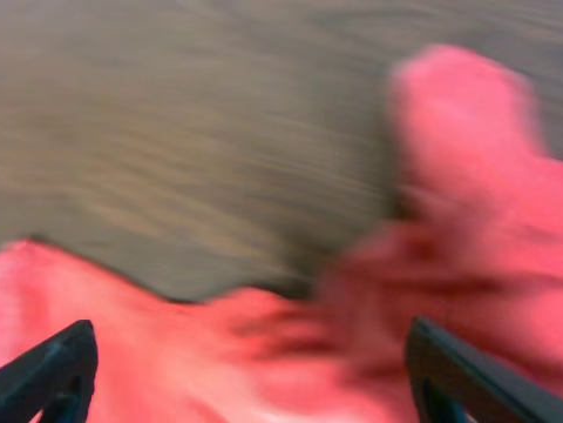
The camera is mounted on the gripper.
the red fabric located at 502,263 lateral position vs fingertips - 6.8 in right.
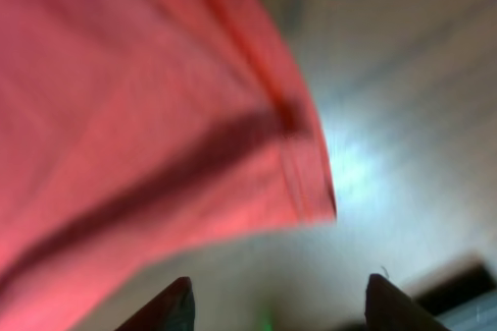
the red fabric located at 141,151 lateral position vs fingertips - 2.6 in left.
